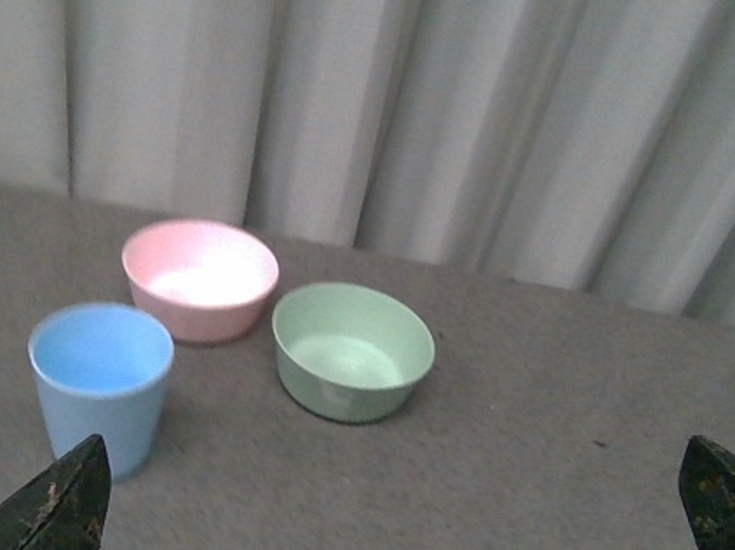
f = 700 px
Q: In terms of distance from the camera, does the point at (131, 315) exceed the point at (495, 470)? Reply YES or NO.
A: NO
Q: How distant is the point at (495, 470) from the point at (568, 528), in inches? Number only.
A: 2.3
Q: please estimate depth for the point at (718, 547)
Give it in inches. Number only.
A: 3.6
